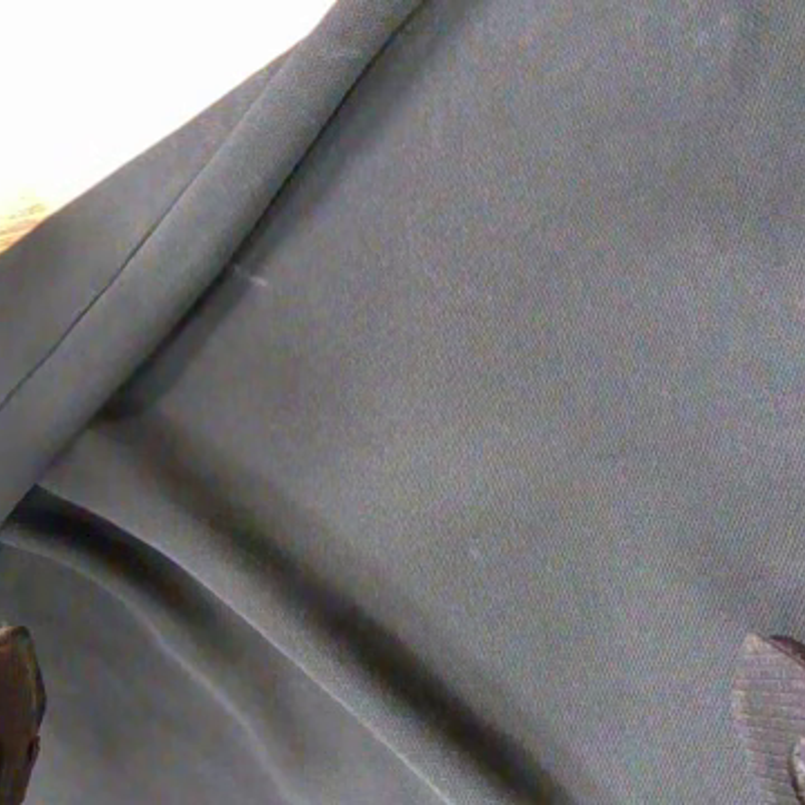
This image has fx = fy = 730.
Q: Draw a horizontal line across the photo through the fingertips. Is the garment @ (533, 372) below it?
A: No.
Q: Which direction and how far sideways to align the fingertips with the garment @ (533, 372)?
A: For the garment @ (533, 372): 3.1 cm to the right.
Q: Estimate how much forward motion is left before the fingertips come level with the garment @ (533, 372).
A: 9.3 cm.
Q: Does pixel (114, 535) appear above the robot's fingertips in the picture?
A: Yes.
